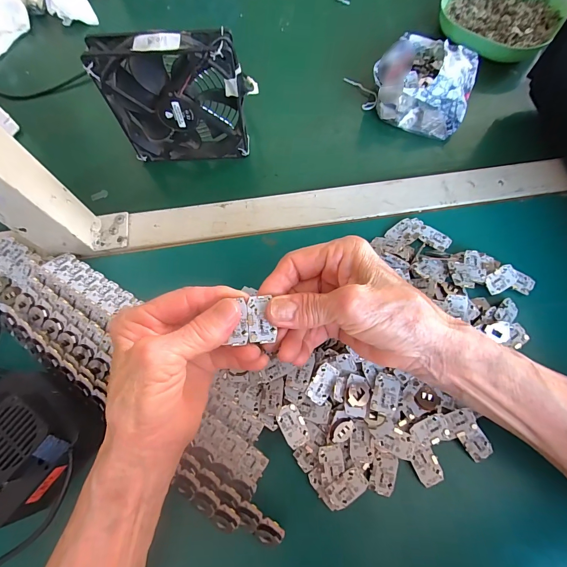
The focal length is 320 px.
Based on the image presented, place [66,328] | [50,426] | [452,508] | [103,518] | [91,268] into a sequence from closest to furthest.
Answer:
1. [103,518]
2. [50,426]
3. [66,328]
4. [91,268]
5. [452,508]

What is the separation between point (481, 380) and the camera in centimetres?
19.0

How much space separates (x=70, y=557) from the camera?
0.572ft

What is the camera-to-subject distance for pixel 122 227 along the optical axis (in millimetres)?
320

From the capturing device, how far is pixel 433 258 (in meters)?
0.292

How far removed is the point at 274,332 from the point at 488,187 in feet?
0.940

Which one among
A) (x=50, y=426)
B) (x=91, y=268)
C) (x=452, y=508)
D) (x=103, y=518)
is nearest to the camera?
(x=103, y=518)

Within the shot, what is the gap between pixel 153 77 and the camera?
0.930ft

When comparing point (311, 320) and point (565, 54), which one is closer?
point (311, 320)

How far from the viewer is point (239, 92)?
11.46 inches

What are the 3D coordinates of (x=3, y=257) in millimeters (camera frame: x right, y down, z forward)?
(-263, -25, 302)

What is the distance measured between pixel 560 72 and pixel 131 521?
524mm

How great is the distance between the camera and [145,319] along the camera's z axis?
199 millimetres

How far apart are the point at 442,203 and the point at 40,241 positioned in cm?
38.1

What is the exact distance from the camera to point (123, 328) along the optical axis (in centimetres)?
19.3

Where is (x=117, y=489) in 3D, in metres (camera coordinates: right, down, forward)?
(-0.092, 0.114, 0.178)

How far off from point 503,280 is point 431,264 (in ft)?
0.219

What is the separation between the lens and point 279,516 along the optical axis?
43.8 cm

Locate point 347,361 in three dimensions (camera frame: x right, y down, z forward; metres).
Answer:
(0.049, 0.060, 0.248)

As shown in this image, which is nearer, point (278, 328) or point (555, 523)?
point (278, 328)

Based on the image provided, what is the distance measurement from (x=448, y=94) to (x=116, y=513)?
453 mm

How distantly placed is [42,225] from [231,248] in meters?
0.161

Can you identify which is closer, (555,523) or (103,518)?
(103,518)
